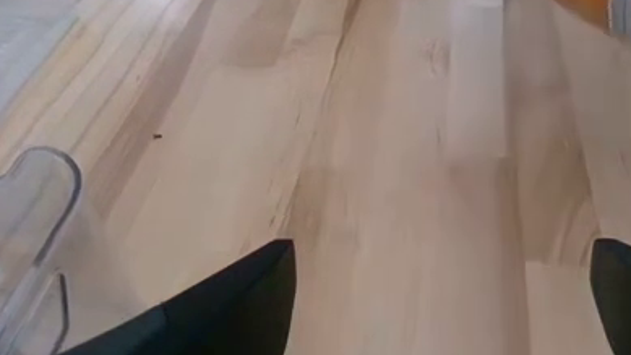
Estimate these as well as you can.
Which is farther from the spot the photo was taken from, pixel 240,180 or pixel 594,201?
Pixel 240,180

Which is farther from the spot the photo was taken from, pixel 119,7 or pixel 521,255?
Pixel 119,7

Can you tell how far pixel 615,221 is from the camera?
29.3 cm

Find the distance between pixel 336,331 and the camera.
27.4 cm

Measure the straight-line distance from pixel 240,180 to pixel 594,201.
22.6 cm

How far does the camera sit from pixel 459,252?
29.5 cm

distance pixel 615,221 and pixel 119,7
45.7 cm

